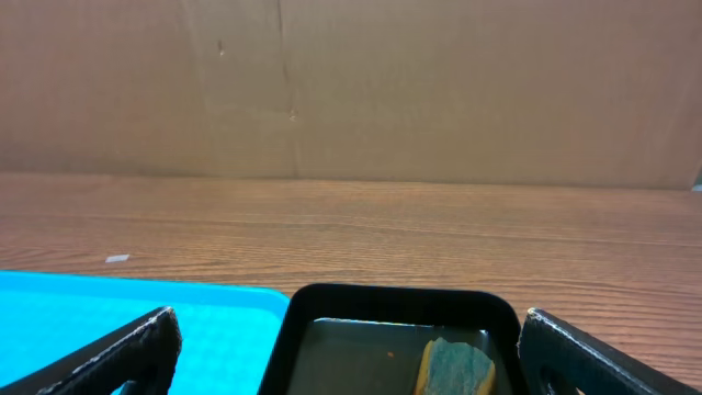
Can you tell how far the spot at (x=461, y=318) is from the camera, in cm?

31.2 cm

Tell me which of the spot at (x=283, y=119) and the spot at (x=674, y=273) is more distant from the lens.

the spot at (x=283, y=119)

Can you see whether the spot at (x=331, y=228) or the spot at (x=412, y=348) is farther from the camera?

the spot at (x=331, y=228)

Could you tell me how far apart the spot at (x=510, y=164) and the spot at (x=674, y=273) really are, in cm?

26.0 cm

